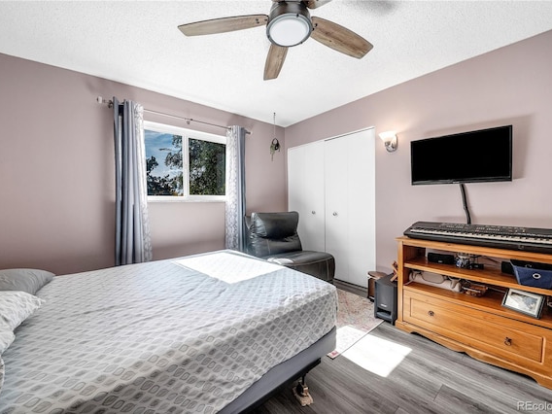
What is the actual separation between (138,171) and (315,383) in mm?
2585

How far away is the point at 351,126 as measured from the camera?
331cm

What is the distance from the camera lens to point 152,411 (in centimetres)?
83

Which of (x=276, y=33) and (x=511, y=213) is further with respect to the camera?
(x=511, y=213)

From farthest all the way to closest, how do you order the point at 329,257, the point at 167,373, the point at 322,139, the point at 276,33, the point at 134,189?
the point at 322,139
the point at 329,257
the point at 134,189
the point at 276,33
the point at 167,373

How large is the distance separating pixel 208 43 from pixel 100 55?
102 cm

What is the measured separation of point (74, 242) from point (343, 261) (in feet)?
10.7

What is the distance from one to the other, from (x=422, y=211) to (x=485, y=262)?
0.71m

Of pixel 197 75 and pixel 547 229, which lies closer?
pixel 547 229

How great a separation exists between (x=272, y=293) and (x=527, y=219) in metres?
2.26

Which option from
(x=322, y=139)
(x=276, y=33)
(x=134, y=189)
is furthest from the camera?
(x=322, y=139)

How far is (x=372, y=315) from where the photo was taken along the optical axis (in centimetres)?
251

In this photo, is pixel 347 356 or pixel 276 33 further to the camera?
pixel 347 356

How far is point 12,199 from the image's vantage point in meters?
2.07

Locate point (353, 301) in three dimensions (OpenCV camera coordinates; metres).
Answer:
(0.91, 1.13, 2.87)

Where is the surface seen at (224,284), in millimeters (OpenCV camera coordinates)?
(-351, 526, 1612)

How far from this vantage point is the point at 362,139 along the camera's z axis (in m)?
3.20

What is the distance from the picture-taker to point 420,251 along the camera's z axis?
2.55 m

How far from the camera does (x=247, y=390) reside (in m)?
1.12

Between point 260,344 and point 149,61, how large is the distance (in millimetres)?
2562

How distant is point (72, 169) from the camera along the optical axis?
7.67ft

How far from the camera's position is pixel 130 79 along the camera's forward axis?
2533 mm

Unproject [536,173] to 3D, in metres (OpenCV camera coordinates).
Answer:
(2.14, -0.28, 2.03)
